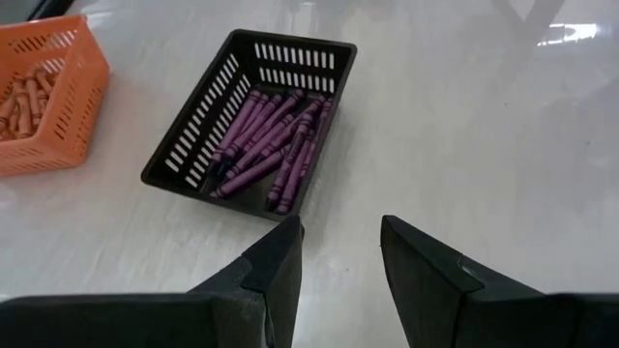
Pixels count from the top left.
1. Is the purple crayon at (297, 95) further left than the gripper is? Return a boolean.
true
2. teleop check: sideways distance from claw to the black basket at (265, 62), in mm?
Should be 54 millimeters left.
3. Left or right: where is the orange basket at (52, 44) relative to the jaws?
left
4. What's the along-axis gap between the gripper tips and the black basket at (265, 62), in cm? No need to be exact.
21 centimeters more.
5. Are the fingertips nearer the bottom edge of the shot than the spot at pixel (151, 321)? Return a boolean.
False.
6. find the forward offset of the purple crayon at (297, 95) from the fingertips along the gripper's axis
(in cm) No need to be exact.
20 centimeters.
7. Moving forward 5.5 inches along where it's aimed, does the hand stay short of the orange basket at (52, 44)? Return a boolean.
true
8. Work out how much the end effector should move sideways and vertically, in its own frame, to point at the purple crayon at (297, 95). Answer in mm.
Go 25 millimeters left and 27 millimeters up.
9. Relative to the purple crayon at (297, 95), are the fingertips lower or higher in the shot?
The fingertips are lower in the shot.
